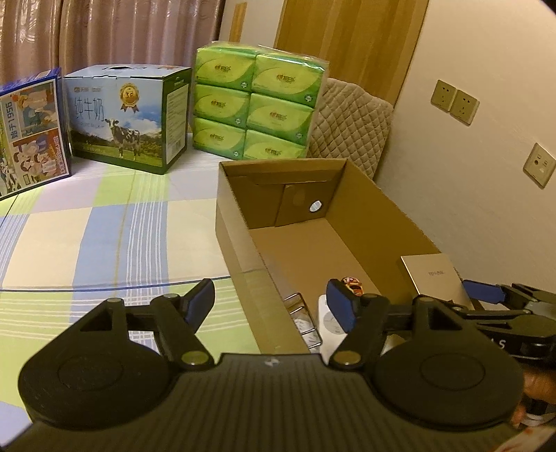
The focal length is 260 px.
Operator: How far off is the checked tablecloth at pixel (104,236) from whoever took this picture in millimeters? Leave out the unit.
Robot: 344
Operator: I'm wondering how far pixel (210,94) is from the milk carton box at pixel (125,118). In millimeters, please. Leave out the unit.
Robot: 182
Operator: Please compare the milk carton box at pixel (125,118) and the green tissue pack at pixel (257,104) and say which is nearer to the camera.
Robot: milk carton box
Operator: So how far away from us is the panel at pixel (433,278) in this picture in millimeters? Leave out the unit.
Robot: 207
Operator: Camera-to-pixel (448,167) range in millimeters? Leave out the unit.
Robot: 651
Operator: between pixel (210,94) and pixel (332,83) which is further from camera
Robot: pixel (332,83)
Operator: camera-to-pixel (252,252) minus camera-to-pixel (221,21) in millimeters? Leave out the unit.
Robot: -781
